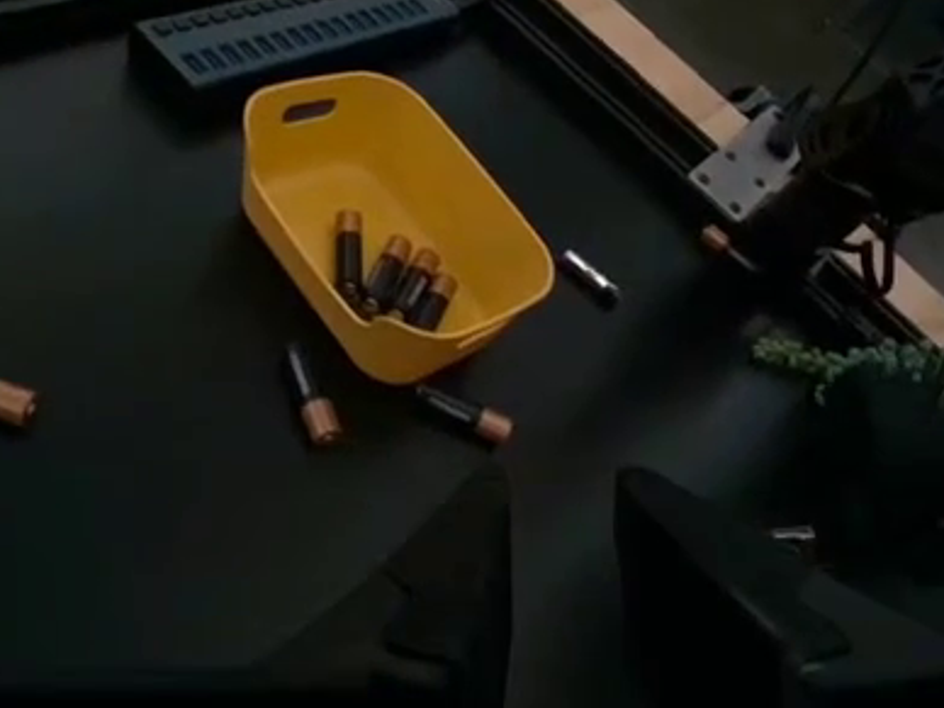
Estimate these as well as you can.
**Would the gripper have to move left or right to meet the yellow tray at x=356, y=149?**
left

**how far the copper-topped battery at x=390, y=263 from gripper fingers
In m, please. Number only.**
0.312

